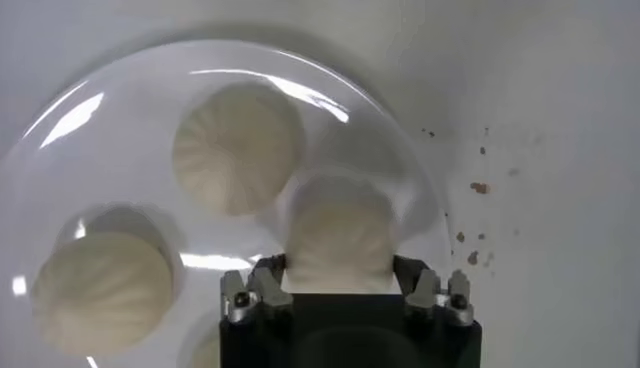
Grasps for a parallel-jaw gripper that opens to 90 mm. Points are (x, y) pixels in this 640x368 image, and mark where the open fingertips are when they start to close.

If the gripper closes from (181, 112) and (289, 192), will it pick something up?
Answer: Yes

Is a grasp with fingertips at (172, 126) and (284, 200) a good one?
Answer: Yes

